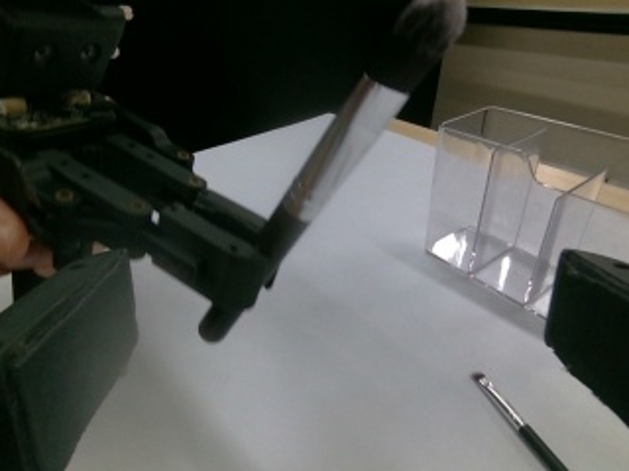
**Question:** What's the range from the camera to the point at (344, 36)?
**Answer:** around 1006 mm

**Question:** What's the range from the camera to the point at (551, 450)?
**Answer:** around 197 mm

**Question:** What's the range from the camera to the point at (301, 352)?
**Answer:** around 252 mm

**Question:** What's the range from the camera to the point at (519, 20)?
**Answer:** around 1032 mm

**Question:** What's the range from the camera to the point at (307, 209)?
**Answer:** around 130 mm

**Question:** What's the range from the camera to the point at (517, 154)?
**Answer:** around 238 mm

